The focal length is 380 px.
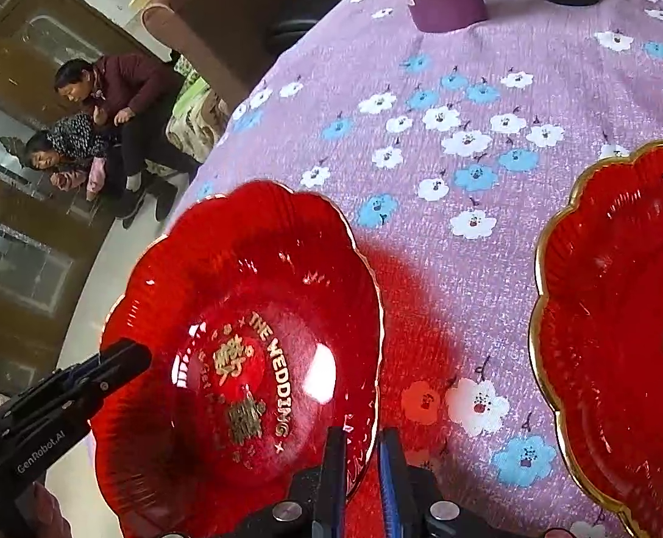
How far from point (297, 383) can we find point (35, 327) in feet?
9.924

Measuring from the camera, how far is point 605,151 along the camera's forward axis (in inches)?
5.80

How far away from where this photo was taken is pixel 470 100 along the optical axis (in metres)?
0.207

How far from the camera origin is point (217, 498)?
16.3 centimetres

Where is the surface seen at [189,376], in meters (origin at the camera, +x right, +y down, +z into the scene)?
(-0.089, 0.063, 0.214)

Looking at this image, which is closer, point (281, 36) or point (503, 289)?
point (503, 289)

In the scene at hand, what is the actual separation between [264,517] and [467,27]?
1.072 feet

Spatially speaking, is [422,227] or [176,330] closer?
[422,227]

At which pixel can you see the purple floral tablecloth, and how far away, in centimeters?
[421,121], 21.8 centimeters

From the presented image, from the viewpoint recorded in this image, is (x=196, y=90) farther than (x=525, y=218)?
Yes

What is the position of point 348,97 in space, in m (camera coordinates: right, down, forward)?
(0.011, -0.133, 0.266)

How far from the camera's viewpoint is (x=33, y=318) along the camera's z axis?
7.075ft

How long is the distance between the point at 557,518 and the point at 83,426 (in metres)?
0.215

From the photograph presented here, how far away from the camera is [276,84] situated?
1.050ft

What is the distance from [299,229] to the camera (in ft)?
0.608

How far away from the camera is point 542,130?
0.563 feet

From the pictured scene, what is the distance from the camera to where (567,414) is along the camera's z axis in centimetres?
9.3

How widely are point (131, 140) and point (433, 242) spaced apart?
6.150 ft
